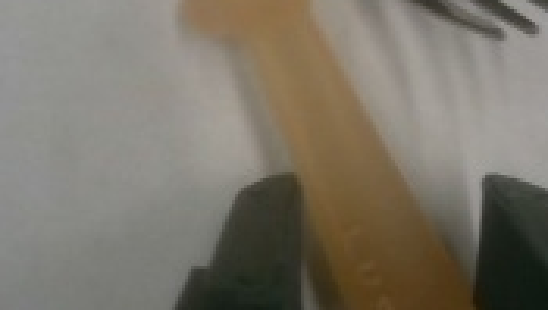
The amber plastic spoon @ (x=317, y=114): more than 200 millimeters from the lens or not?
No

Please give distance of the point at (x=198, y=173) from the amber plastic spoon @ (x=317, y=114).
21 millimeters

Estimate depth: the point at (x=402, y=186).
106 millimeters

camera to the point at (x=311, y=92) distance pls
107 millimeters

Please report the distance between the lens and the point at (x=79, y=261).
109 millimeters

